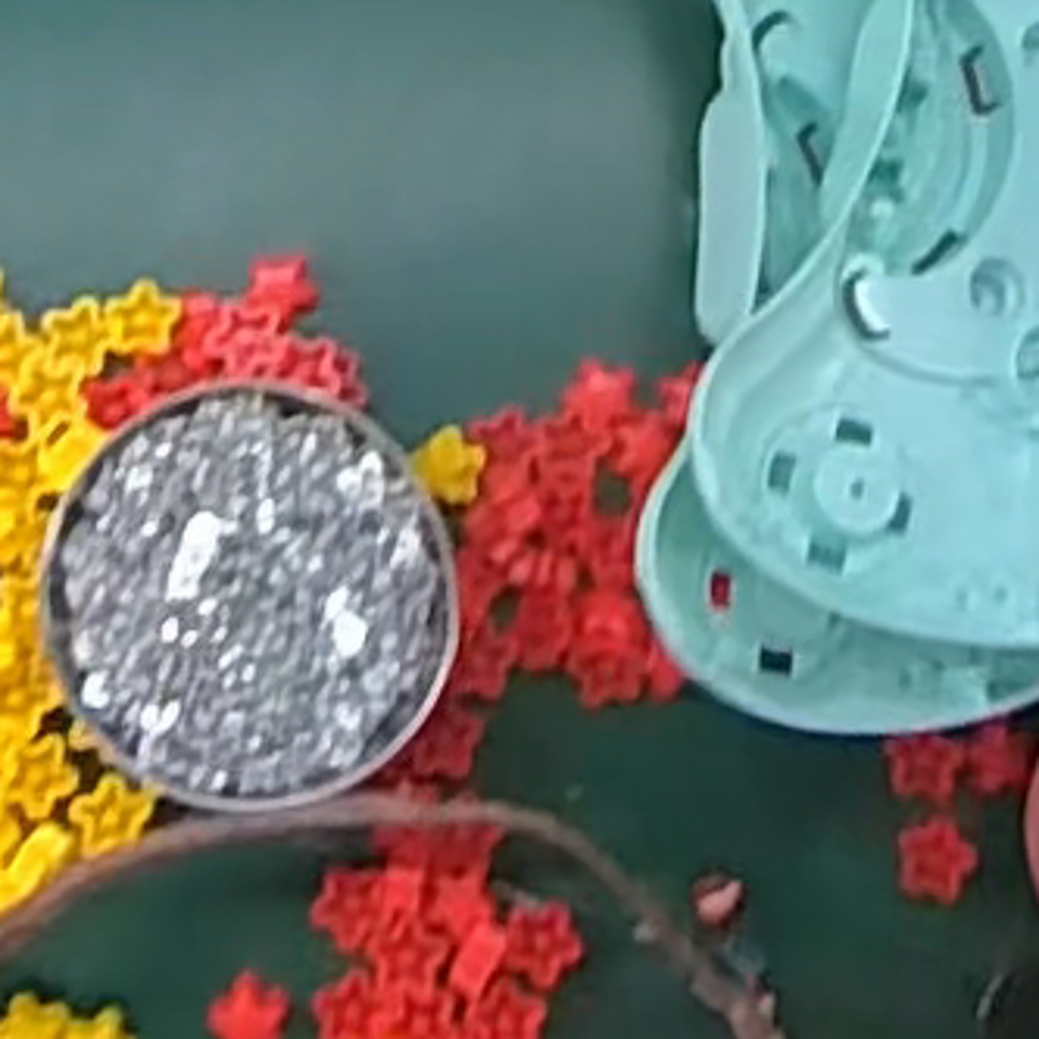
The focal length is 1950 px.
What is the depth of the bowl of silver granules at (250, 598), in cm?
65.4
